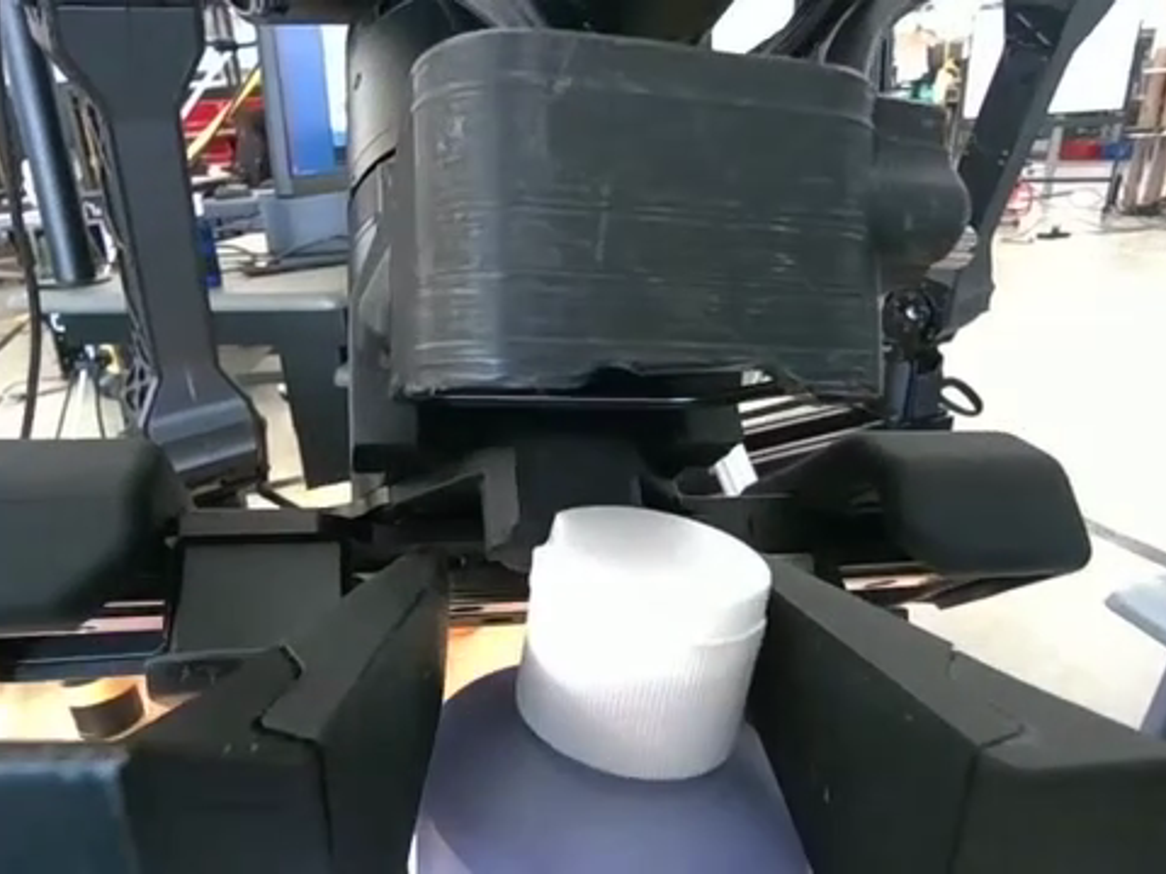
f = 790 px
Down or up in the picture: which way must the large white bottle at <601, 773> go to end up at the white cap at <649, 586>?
up

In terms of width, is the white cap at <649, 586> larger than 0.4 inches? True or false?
true

